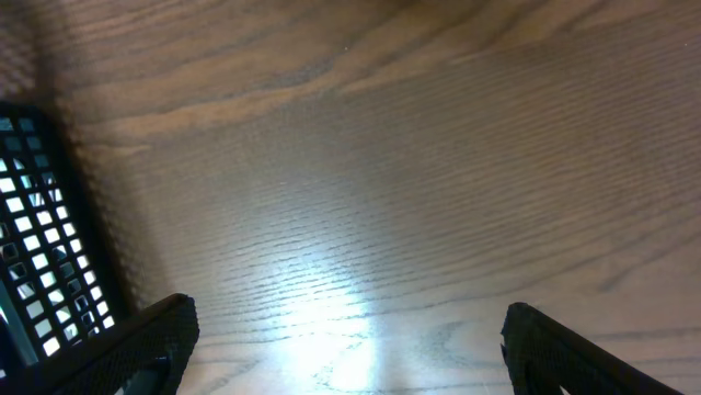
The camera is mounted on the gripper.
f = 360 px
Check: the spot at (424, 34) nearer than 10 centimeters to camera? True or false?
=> False
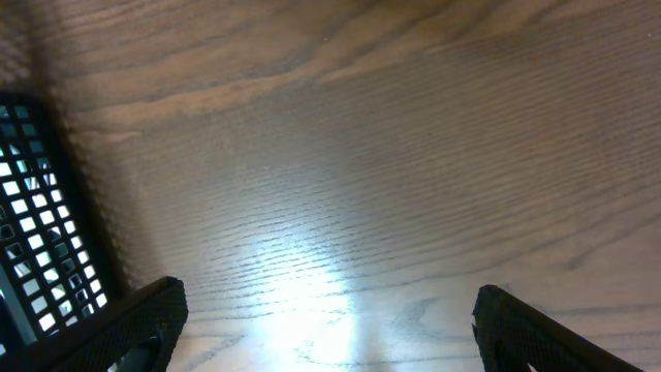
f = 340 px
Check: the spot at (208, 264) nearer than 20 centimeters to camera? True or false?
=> False
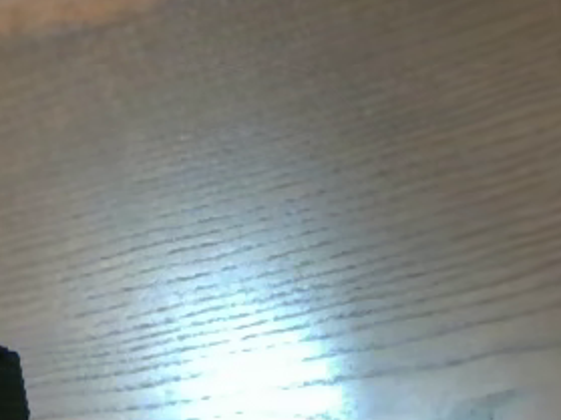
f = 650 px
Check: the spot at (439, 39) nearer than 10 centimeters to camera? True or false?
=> False
